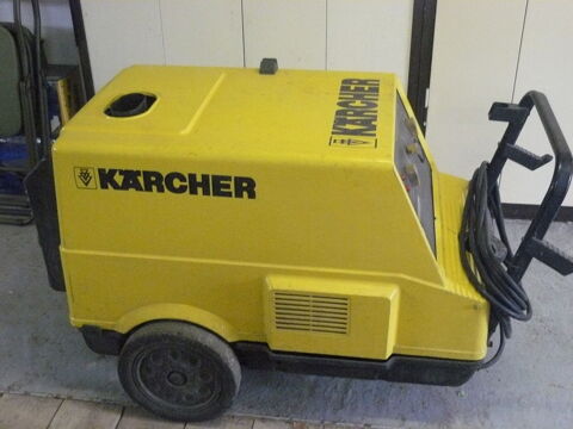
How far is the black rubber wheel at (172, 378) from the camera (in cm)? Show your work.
Opposite edges: (117, 371), (241, 371)
True size ≈ 31.7 cm
Size in pixels = 241 - 117 = 124 px
Focal length ≈ 690 px
Distance = focal length × true size / size in pixels = 690 × 31.7 / 124 = 176.4 cm
